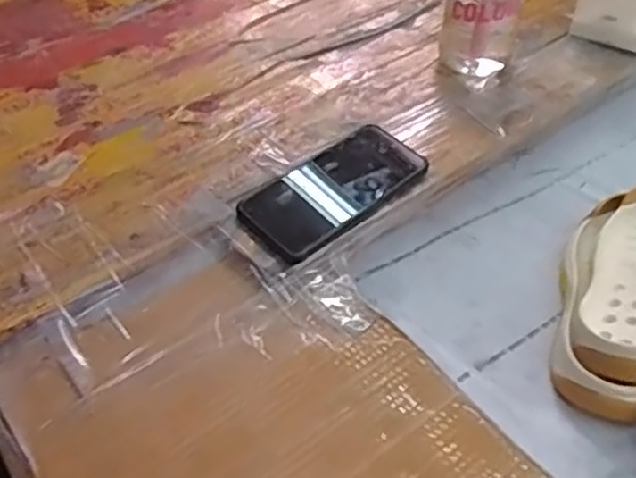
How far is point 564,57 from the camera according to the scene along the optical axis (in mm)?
743

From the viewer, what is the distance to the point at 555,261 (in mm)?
616

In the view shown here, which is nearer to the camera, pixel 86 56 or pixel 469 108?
pixel 469 108

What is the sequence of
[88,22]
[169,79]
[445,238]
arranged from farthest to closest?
[88,22]
[169,79]
[445,238]

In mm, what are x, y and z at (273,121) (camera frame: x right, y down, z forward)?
(-45, -120, 680)

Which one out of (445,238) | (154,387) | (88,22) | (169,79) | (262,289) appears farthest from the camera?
(88,22)

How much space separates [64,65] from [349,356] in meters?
0.472

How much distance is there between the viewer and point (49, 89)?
2.308ft

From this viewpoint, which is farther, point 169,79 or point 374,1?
point 374,1

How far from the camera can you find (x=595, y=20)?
74.3cm

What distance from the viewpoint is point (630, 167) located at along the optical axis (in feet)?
2.344

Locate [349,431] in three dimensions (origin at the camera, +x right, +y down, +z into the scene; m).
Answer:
(0.021, 0.128, 0.459)

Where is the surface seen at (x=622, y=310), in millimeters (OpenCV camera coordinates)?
(237, 55, 532)

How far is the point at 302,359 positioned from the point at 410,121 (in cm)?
29.5

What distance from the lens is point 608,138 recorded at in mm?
745

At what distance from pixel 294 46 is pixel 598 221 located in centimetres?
38.3

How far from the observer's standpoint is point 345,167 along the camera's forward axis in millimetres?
600

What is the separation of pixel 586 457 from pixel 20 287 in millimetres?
439

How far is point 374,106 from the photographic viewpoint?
704 millimetres

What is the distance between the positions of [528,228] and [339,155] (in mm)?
198

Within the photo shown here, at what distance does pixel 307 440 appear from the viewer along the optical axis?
455mm

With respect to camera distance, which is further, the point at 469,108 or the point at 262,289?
the point at 469,108

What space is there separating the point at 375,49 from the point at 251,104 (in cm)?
17.5
